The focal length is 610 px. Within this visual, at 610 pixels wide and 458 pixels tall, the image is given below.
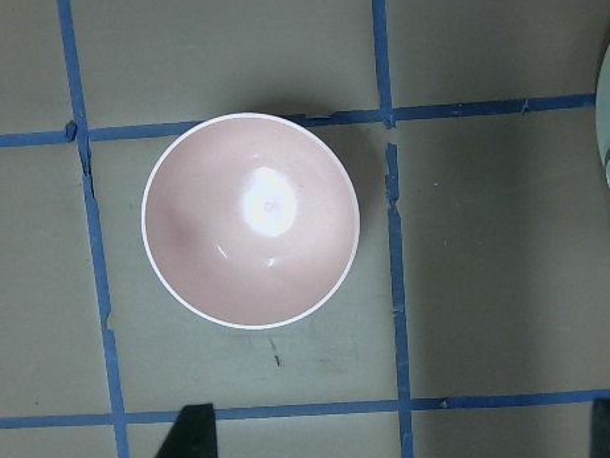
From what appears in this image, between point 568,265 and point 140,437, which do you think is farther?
point 140,437

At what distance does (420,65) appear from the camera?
17.75 inches

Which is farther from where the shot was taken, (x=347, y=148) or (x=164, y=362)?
(x=164, y=362)

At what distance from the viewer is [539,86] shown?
444 mm

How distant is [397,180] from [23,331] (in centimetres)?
33.0

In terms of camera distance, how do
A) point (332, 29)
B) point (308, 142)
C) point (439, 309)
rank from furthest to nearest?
point (439, 309)
point (332, 29)
point (308, 142)

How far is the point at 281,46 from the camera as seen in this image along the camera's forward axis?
1.506 ft

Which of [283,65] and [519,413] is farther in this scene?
[519,413]

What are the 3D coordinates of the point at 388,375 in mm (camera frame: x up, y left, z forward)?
(-119, -68, 502)

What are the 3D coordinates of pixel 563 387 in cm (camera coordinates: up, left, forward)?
(-12.8, -20.8, 48.9)

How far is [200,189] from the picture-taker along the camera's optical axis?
473 mm

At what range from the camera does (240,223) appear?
0.483 metres

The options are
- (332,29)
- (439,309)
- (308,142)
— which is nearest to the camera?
(308,142)

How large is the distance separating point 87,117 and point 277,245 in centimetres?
17.7

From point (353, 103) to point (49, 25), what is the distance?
9.37 inches

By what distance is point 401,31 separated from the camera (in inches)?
17.61

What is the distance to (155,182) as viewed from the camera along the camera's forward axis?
0.437 metres

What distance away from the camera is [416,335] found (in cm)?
49.3

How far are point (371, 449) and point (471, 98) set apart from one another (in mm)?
297

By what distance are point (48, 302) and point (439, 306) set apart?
317 millimetres

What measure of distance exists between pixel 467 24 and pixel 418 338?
0.247 m

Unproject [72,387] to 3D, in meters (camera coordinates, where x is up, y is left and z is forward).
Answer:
(-0.131, 0.193, 0.533)

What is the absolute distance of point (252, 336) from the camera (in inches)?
20.00
